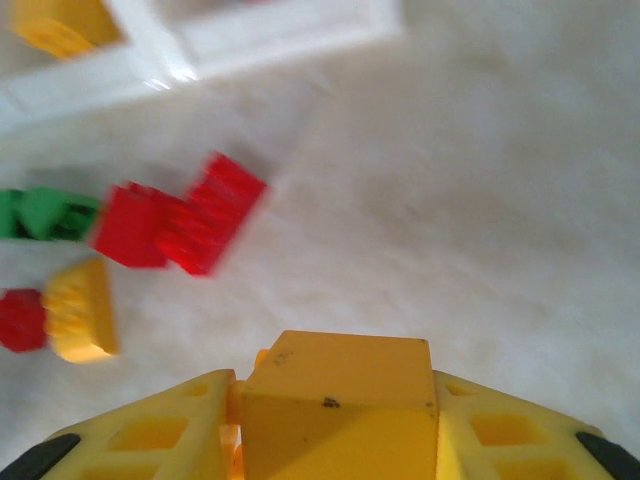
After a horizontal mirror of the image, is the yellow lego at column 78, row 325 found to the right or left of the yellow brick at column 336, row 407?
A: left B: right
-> B
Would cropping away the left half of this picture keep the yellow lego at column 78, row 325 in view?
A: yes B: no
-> B
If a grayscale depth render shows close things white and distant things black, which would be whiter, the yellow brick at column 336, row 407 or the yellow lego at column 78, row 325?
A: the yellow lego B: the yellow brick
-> B
